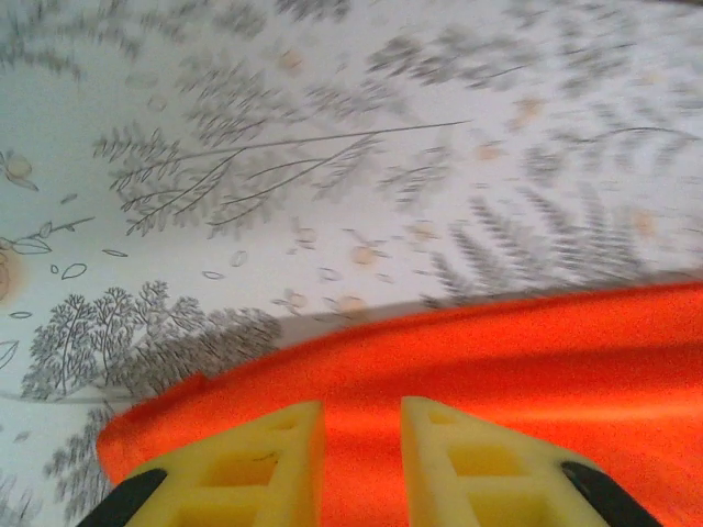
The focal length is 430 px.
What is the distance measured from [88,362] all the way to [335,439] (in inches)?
3.85

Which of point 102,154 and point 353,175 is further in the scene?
point 353,175

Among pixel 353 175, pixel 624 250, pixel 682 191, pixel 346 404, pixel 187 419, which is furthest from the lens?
pixel 682 191

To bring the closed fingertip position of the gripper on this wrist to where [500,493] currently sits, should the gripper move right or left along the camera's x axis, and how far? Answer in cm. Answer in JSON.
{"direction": "right", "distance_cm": 1.8}

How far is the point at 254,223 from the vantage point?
0.181m

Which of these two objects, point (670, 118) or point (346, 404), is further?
point (670, 118)

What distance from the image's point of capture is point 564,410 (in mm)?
208

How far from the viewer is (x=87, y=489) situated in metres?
0.149

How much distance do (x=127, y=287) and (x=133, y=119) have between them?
0.068 meters

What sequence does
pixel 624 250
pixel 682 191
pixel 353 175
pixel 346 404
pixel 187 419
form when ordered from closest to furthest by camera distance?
pixel 187 419 < pixel 346 404 < pixel 353 175 < pixel 624 250 < pixel 682 191

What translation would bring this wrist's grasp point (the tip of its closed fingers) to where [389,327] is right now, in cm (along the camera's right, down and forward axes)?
(1.3, -0.7, 8.9)

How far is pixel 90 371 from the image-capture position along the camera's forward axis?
0.509 ft

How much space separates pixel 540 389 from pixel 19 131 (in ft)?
0.809

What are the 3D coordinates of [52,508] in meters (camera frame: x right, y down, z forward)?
(-0.104, 0.084, 0.146)

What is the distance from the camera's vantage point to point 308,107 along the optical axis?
0.196m

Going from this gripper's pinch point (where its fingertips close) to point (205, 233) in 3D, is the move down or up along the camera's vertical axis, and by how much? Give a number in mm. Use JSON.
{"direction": "up", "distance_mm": 47}

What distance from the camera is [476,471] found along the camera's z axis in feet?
0.240

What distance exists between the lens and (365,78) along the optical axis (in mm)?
206

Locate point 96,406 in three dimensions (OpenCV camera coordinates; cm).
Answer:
(-9.4, 5.2, 15.4)

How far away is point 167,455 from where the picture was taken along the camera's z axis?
6.9 centimetres

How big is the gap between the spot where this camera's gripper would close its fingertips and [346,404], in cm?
8.1

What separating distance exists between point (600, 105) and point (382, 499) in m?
0.244

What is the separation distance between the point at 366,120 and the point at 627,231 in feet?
0.535

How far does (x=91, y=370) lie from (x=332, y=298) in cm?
9.5

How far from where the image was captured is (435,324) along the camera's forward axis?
189mm

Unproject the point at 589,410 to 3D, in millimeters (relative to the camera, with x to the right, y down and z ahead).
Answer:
(118, 73, 213)

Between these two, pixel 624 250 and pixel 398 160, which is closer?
pixel 398 160
